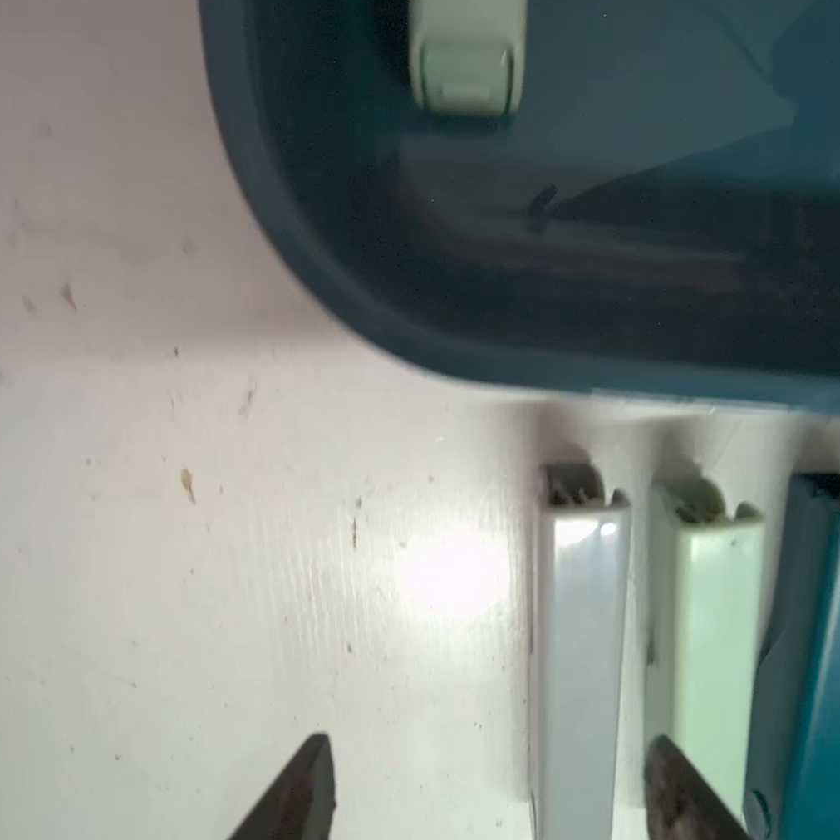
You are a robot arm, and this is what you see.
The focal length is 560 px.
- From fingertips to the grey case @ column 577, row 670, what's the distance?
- roughly 8.5 cm
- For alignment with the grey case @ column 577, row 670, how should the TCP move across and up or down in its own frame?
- right: 3.0 cm, down: 4.7 cm
